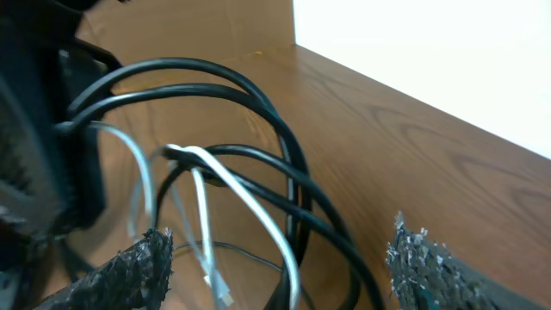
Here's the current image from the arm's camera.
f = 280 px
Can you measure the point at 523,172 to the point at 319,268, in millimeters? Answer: 339 millimeters or so.
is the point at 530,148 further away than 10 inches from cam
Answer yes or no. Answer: yes
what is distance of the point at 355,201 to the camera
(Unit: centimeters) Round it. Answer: It's about 41 centimeters away.
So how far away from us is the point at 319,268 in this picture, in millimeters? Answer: About 334 millimeters.
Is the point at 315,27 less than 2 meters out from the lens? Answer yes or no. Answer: yes
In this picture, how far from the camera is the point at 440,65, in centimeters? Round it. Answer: 53 centimeters or so.
